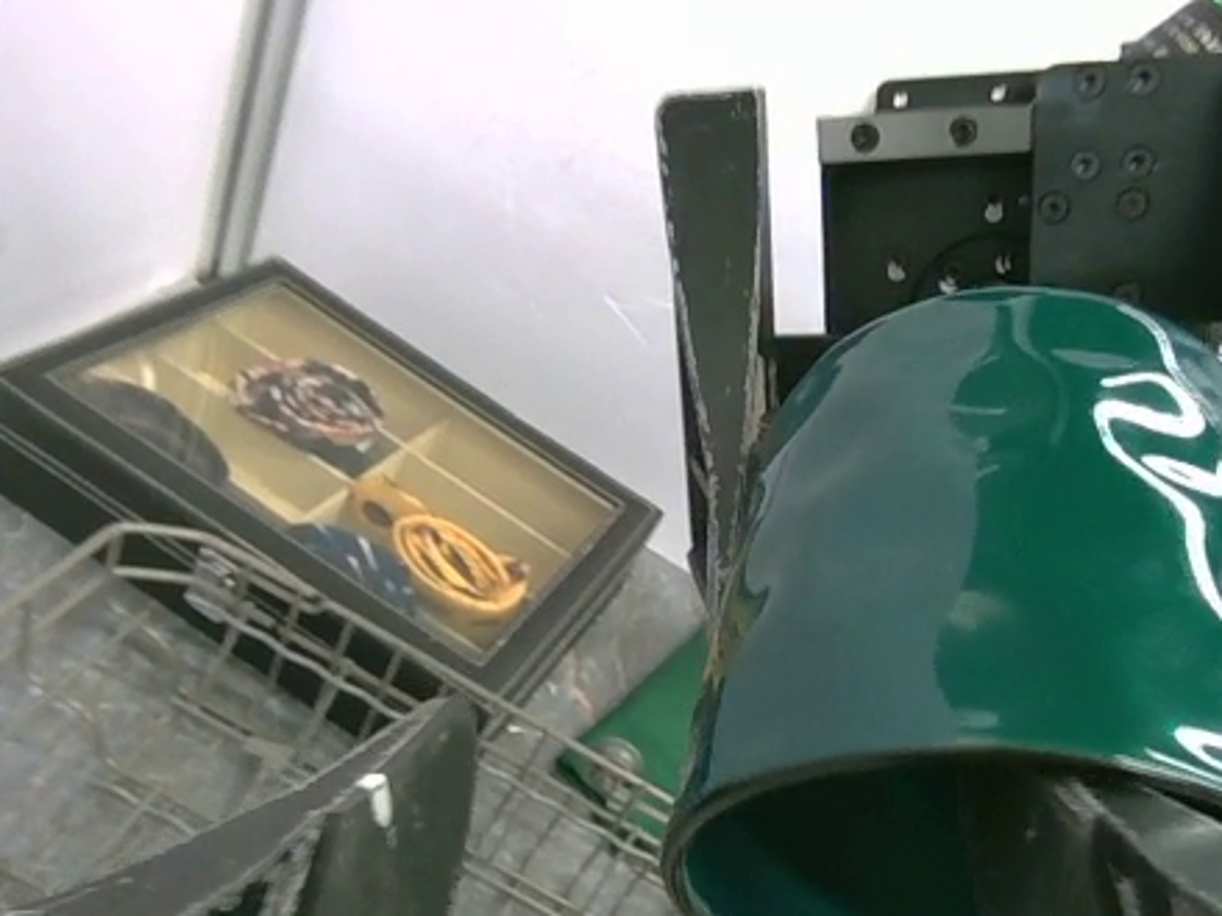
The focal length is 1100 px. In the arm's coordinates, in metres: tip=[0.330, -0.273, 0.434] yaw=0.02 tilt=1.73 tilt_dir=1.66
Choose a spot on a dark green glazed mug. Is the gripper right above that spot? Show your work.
Dark green glazed mug: at (1022, 541)
Spot straight below the gripper: (712, 716)
Offset right in the picture ≈ 0.021 m
Offset up in the picture ≈ -0.002 m
Picture right, in the arm's axes = (cos(yaw), sin(yaw)) = (cos(0.02), sin(0.02)) = (1.000, 0.020)
Picture up, in the arm's axes = (-sin(yaw), cos(yaw)) = (-0.020, 1.000)
Move = offset right × picture right + offset up × picture up = 0.021 × (1.000, 0.020) + (-0.002) × (-0.020, 1.000) = (0.021, -0.002) m
Target = tip + move = (0.330, -0.273) + (0.021, -0.002) = (0.351, -0.275) m
Distance to move = √(0.021² + (-0.002)²) = 0.021 m
Lined up (within 0.02 m)? 0.021 ≥ 0.02, so no
